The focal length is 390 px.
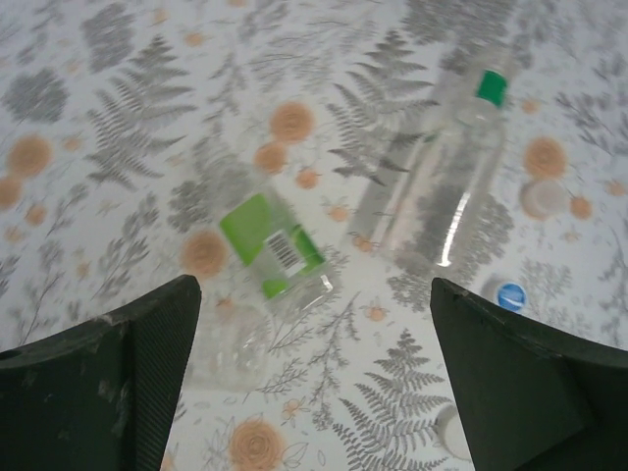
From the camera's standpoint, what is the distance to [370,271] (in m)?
0.34

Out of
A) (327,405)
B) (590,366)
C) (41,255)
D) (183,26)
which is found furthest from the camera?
(183,26)

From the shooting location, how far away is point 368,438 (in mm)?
325

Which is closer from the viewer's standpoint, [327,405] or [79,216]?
[327,405]

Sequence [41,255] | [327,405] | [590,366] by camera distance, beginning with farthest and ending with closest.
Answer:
[41,255] → [327,405] → [590,366]

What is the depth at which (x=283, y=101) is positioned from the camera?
0.37m

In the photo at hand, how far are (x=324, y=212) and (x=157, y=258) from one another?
0.516 ft

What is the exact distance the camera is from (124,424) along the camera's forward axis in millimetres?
90

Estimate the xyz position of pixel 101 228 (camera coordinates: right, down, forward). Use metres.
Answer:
(-0.193, -0.008, 0.352)

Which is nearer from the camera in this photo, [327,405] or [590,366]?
[590,366]

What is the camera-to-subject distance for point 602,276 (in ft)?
1.11

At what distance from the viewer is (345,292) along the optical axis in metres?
0.34

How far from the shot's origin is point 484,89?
1.037ft

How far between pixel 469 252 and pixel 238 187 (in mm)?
217

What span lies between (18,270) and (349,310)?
0.30 metres

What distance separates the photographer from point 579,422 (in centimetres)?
6.4

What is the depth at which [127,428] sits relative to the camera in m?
0.09

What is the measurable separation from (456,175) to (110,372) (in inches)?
13.21

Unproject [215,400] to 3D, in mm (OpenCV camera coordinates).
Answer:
(-82, 142, 331)

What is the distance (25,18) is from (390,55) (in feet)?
1.20

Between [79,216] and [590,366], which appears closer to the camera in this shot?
[590,366]

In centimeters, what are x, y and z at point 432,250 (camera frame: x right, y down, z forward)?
(10.9, 1.3, 34.5)

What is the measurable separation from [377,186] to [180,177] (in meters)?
0.18
